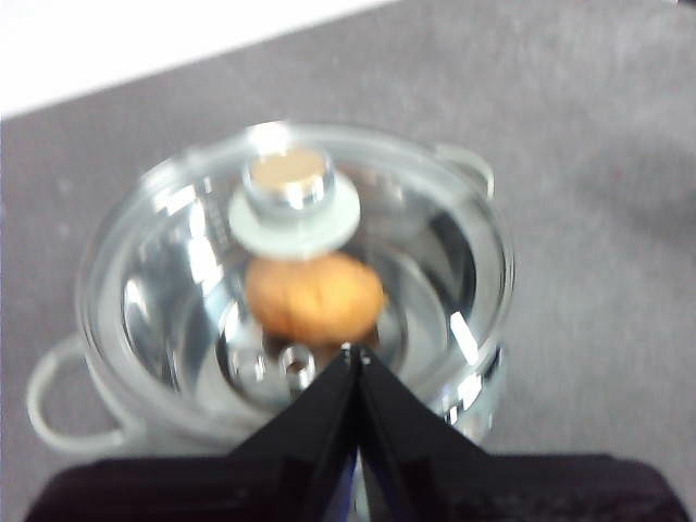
<question>Which of the spot at pixel column 12, row 88 or the lid at column 434, row 233 is the shorter distance from the camera?</question>
<answer>Closer: the lid at column 434, row 233</answer>
<question>50 cm: is the spot at pixel column 437, row 297 farther than that from the camera?</question>
<answer>no</answer>
<question>is the camera less than 15 cm away from the orange-brown potato at column 315, row 297</question>
<answer>no</answer>
